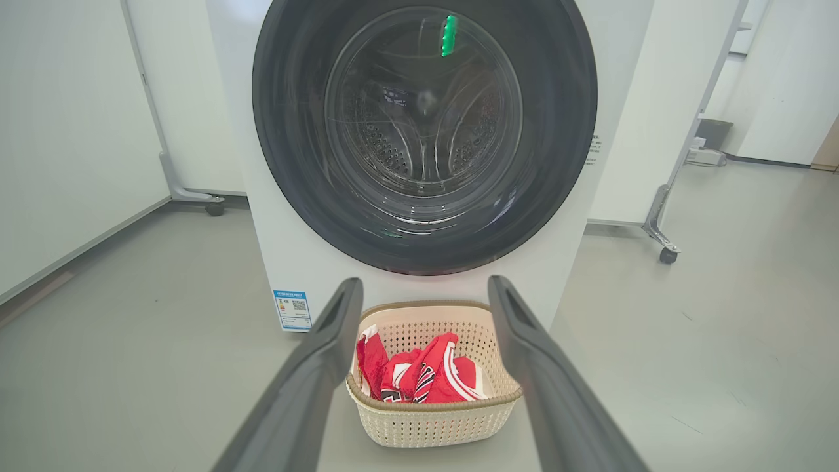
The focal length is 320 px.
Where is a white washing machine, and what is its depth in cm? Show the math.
Position in the image: (427, 109)
Opposite edges: (242, 165), (602, 165)
Size in pixels = 602 - 242 = 360 px
Real size: about 60.3 cm
Depth = focal length * real size / size in pixels = 320 * 60.3 / 360 = 53.6 cm
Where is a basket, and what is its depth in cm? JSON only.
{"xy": [403, 425], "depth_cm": 47.0}
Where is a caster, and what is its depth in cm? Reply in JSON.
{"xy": [668, 256], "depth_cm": 106.4}
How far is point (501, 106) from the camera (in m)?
0.497
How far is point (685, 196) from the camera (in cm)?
172.8
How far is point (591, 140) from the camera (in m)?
0.459
